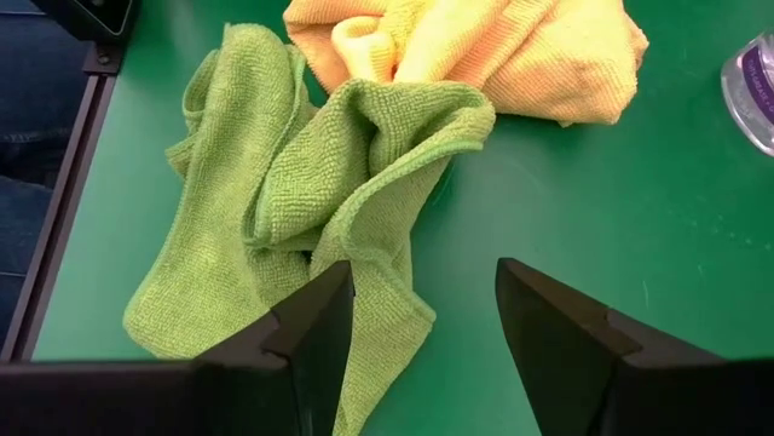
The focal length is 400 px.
Which sideways move, left or right, lines the gripper up with the green cloth near (310,179)?
a: right b: left
b
Against the yellow towel near (547,53), is the green cloth near (310,179) positioned right or left in this shot?
a: left b: right
a
Quick one: in the image, is the green cloth near (310,179) down or up from the yellow towel near (547,53)?
a: down b: up
a
